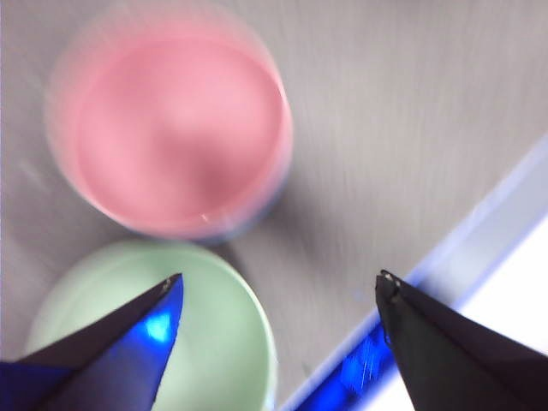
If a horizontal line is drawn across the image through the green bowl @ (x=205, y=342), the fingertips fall above it.
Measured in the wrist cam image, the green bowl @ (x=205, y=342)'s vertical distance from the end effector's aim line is 13.6 cm down.
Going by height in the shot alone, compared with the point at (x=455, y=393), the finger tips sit higher.
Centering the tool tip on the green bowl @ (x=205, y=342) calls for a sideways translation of 5.8 cm to the left.
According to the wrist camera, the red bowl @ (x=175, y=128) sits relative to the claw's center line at 1.9 cm up.
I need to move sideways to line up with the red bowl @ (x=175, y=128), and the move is 8.8 cm to the left.
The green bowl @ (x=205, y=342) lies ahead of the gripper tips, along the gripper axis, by 13.5 cm.
